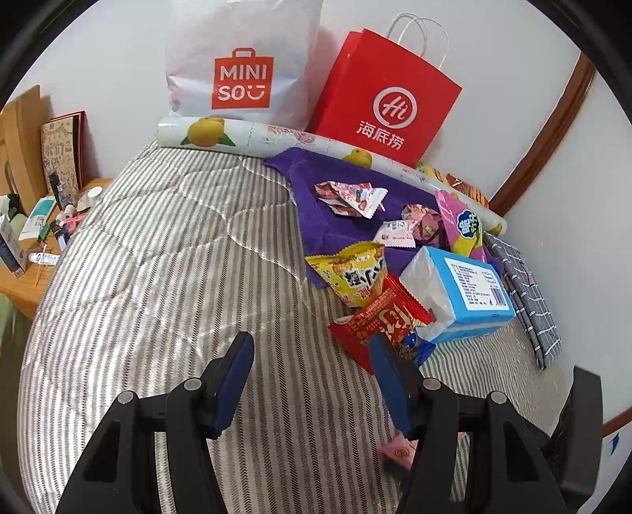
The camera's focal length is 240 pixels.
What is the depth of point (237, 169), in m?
0.312
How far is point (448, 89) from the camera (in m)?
0.299
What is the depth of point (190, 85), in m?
0.248
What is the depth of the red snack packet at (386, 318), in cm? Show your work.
Actual size ≈ 6.9 cm
Edge pixels: (347, 352), (412, 296)
Size in the image = √((412 - 347)² + (352 - 296)²) = 86 px
Distance from the camera = focal length · actual size / size in the image = 240 · 6.9 / 86 = 19.3 cm
